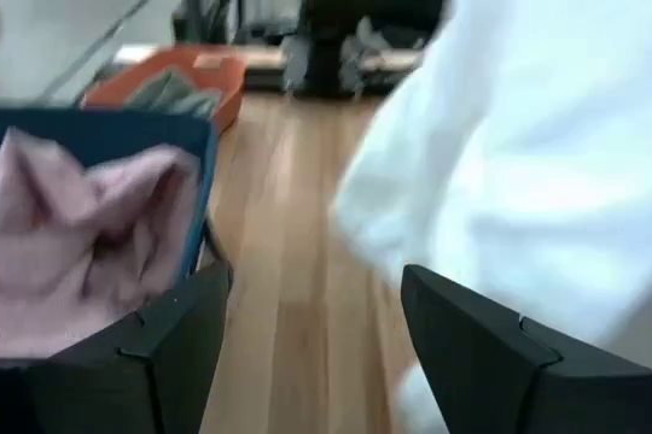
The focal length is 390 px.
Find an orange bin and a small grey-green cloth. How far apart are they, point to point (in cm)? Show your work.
Orange bin: pixel (211, 66), depth ≈ 59.0 cm
Small grey-green cloth: pixel (166, 94), depth ≈ 52.8 cm
Offset across the image ≈ 8.1 cm
Depth offset = 59.0 - 52.8 = 6.2 cm
Total distance = √(offset across the image² + depth offset²) = √(8.1² + 6.2²) = 10.2 cm
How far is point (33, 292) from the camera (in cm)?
25.6
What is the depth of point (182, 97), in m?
0.544
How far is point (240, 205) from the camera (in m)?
0.453
